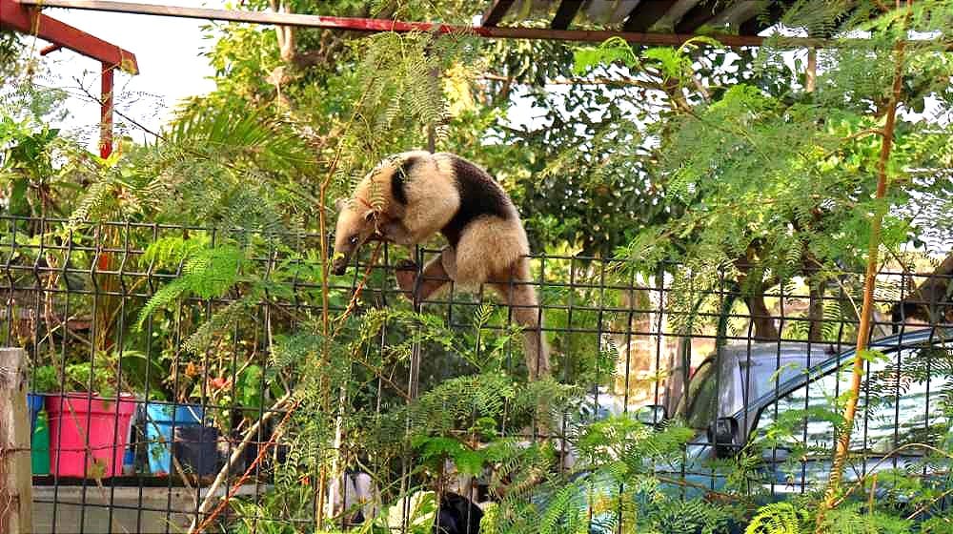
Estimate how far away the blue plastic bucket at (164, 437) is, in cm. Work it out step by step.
Opposite edges: (168, 402), (168, 474)
True size ~ 37.2 cm
Apparent size = 474 - 402 = 72 px
Focal length ~ 1110 px
Distance from the camera = focal length * true size / apparent size = 1110 * 37.2 / 72 = 573.5 cm
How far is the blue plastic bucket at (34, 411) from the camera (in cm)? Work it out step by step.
Opposite edges: (31, 392), (31, 434)
True size ~ 18.7 cm
Apparent size = 434 - 392 = 42 px
Distance from the camera = focal length * true size / apparent size = 1110 * 18.7 / 42 = 494.2 cm
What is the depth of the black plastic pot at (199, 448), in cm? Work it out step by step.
Opposite edges: (198, 424), (199, 478)
True size ~ 27.8 cm
Apparent size = sqrt((199 - 198)**2 + (478 - 424)**2) = 54 px
Distance from the camera = focal length * true size / apparent size = 1110 * 27.8 / 54 = 571.4 cm
